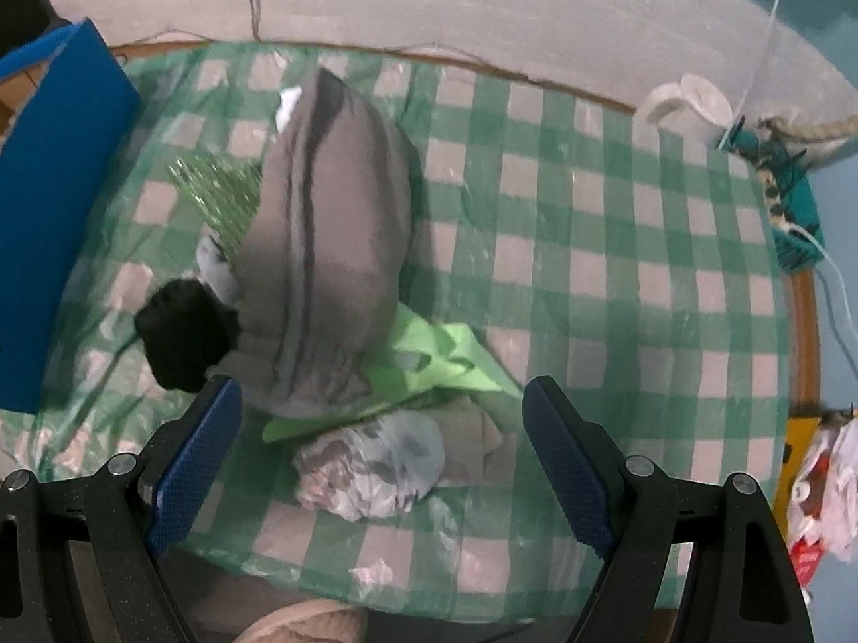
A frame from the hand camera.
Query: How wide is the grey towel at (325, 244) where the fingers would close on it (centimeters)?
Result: ~8.1 centimeters
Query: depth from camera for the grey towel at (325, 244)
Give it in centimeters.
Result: ~20.0 centimeters
